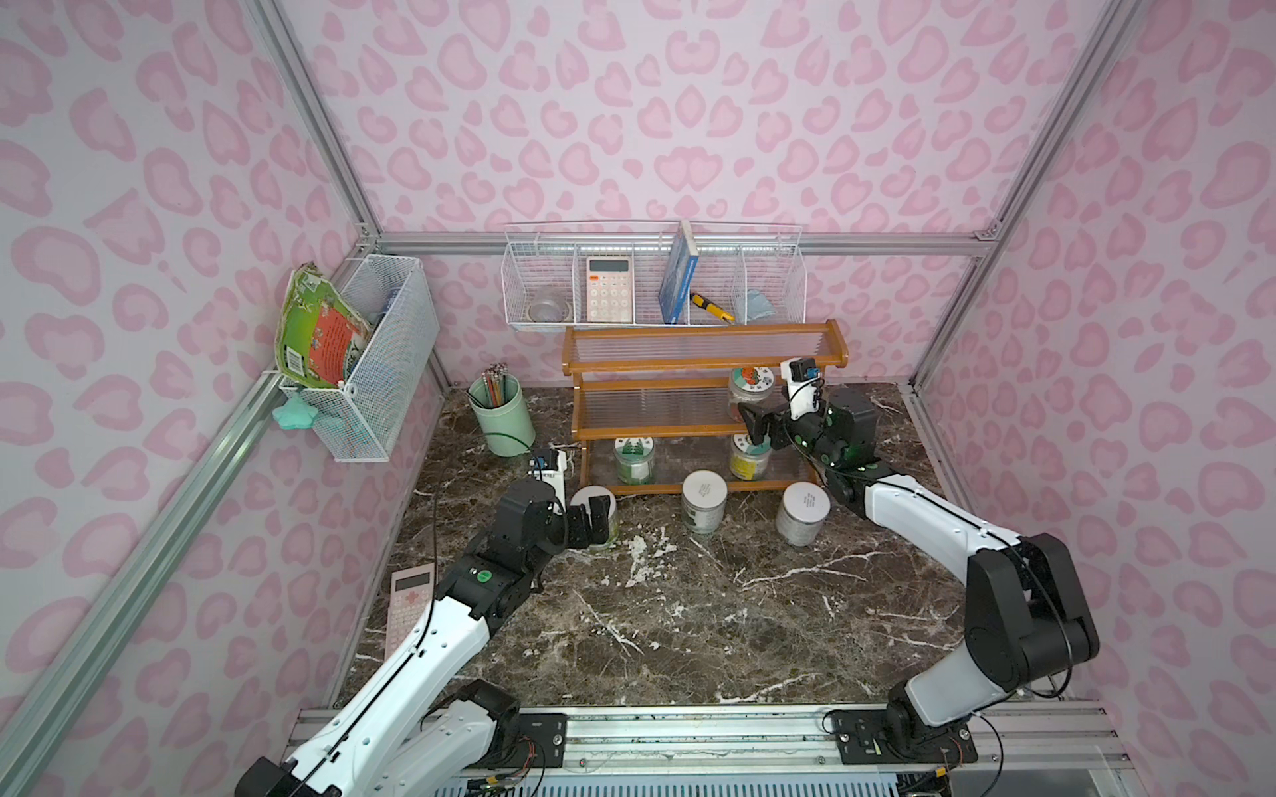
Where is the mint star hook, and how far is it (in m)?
(296, 414), 0.637 m
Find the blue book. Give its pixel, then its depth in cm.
(676, 281), 90.5 cm
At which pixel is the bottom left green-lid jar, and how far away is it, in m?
(634, 455), 0.974 m
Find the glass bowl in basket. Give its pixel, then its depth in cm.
(542, 310), 98.0 cm
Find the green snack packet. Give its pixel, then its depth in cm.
(320, 332), 75.2 cm
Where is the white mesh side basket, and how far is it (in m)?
(358, 419), 0.740 m
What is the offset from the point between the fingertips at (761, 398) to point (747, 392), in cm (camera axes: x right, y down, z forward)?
-2.1, -1.0, 1.5
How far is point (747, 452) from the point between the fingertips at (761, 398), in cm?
14.0
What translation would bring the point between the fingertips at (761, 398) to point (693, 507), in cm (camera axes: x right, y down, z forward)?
-11.7, 19.8, 3.4
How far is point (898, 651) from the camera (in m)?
0.834
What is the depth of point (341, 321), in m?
0.795
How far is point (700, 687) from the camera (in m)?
0.800
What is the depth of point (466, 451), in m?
1.110
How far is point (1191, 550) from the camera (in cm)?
65.4
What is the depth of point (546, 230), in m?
0.972
